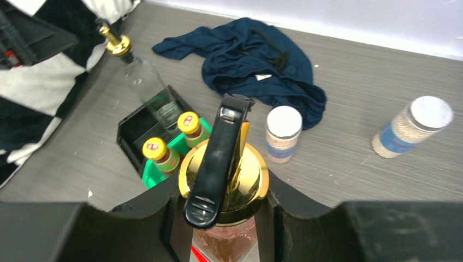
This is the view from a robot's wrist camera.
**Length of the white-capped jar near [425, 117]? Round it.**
About 15 centimetres

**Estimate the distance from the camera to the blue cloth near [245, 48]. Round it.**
About 59 centimetres

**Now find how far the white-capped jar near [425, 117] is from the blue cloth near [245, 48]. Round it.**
About 39 centimetres

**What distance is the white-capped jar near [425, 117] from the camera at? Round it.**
About 36 centimetres

